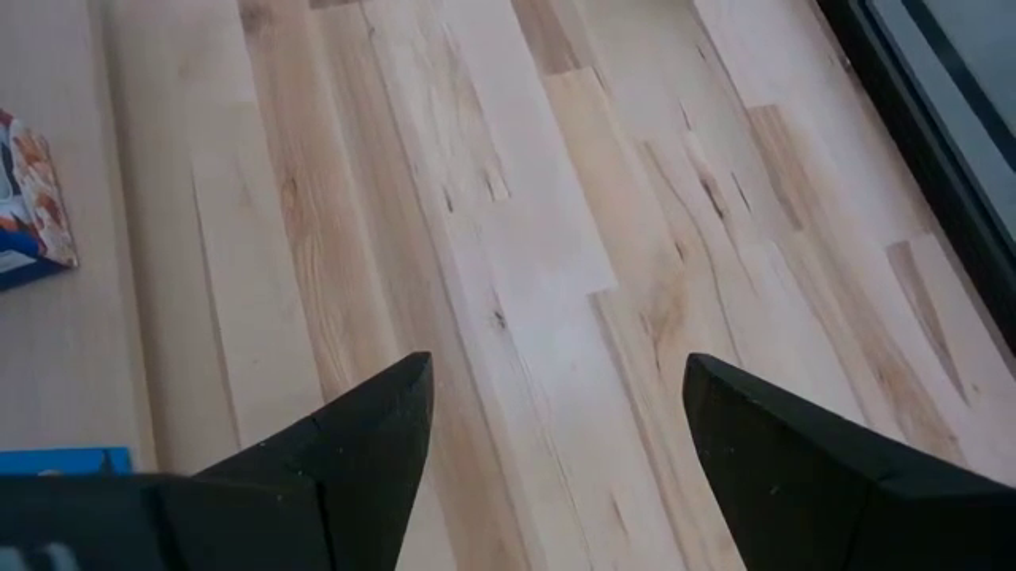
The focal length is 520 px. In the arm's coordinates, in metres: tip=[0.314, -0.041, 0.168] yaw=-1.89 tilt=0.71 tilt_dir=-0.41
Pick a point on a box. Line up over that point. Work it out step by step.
Box: at (37, 245)
Spot straight below the gripper: (508, 437)
Gap right in the picture ~ -0.200 m
Gap up in the picture ~ 0.070 m
Picture right, in the arm's axes = (cos(yaw), sin(yaw)) = (cos(-1.89), sin(-1.89)) = (-0.314, -0.949)
Picture up, in the arm's axes = (-sin(yaw), cos(yaw)) = (0.949, -0.314)
Move = gap right * picture right + gap up * picture up = -0.200 * (-0.314, -0.949) + 0.070 * (0.949, -0.314) = (0.129, 0.168) m
Goal = tip + move = (0.314, -0.041) + (0.129, 0.168) = (0.443, 0.127) m
Length of the move = sqrt(0.129**2 + 0.168**2) = 0.212 m
Lined up already (within 0.02 m)? 0.212 >= 0.02, so no
